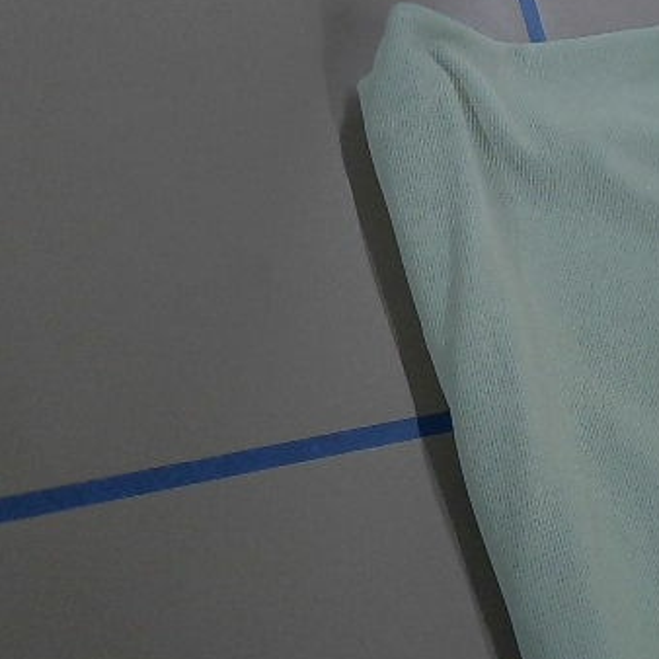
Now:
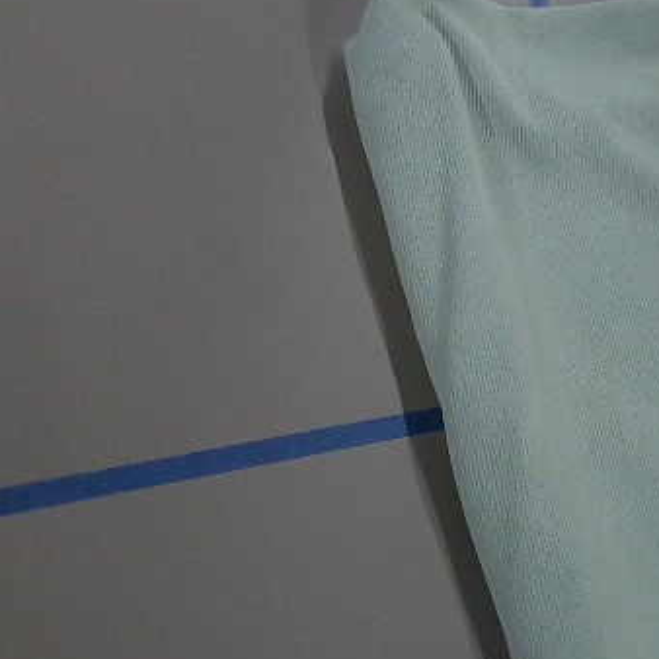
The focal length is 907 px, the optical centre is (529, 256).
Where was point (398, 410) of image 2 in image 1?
[411, 414]
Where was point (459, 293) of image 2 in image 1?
[464, 307]
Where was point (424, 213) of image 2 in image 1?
[432, 235]
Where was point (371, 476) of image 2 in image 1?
[387, 474]
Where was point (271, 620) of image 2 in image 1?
[300, 603]
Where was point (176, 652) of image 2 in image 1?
[215, 631]
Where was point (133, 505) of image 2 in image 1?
[176, 501]
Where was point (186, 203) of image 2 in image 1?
[218, 230]
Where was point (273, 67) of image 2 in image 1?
[295, 104]
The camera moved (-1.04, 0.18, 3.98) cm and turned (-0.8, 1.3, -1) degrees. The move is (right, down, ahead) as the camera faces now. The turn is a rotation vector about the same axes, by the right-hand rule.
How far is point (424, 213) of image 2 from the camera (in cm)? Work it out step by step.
In image 1: (432, 235)
Lens distortion: small
With the camera's turn undone = (432, 235) rotated by (0.8, -1.3, 1) degrees = (412, 220)
Disparity in x = 412 - 424 = -12 px
Pixels from centre = 412 - 529 = -117 px
Depth = (focal length * move right - pixels from centre * move ahead) / disparity = (907 * (-1.04) - (-117) * 3.98) / (-12) = (-943.28 - (-465.66)) / (-12) = -477.62 / (-12) = 39.8 cm
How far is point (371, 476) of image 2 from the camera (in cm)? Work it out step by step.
In image 1: (387, 474)
Lens distortion: small
With the camera's turn undone = (387, 474) rotated by (0.8, -1.3, 1) degrees = (363, 459)
Disparity in y = 459 - 476 = -17 px
Pixels from centre = 459 - 256 = 203 px
Depth = (focal length * move down - pixels from centre * move ahead) / disparity = (907 * 0.18 - 203 * 3.98) / (-17) = (163.26 - 807.94) / (-17) = -644.68 / (-17) = 37.9 cm
